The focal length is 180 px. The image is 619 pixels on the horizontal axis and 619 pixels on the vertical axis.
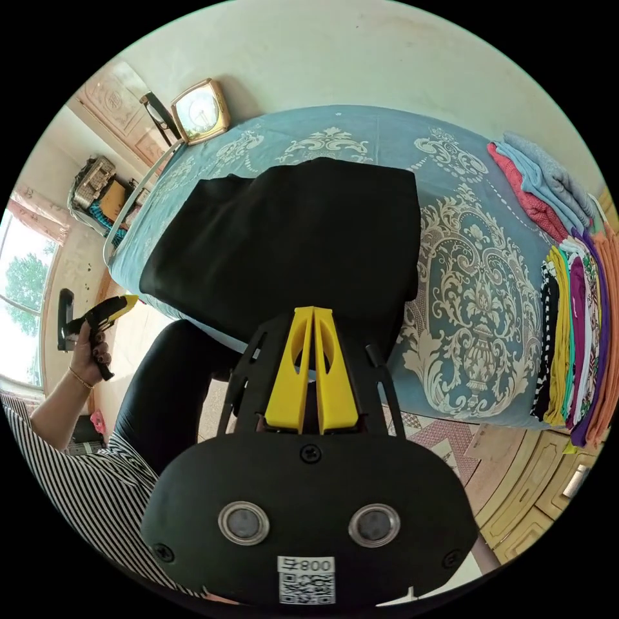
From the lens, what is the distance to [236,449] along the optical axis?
4.3 cm

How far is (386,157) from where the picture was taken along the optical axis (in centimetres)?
32.7

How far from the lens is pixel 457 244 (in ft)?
0.817

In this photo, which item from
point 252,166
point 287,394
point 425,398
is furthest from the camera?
point 252,166

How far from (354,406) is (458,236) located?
36.4 centimetres

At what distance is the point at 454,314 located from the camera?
0.743ft

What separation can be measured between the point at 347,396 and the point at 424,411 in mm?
250

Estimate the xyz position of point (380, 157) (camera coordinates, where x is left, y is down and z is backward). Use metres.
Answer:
(-0.173, -0.391, -0.331)

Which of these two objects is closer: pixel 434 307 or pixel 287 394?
pixel 287 394

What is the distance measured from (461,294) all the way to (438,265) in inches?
2.42

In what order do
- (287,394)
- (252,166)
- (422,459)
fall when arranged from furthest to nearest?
(252,166) → (287,394) → (422,459)

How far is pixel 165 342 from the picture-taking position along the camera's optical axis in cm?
29.3

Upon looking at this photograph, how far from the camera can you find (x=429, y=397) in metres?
0.211

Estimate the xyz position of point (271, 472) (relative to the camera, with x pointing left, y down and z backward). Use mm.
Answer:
(12, 45, -38)

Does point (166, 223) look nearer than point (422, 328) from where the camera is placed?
No

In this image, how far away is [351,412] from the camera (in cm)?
6.1

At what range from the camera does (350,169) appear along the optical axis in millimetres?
245

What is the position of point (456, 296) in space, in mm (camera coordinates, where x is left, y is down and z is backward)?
(-231, -26, -231)

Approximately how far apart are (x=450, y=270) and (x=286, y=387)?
0.314 metres

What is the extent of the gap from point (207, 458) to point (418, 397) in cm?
27.0

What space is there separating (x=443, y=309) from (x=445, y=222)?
6.94 inches

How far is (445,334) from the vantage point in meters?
0.223
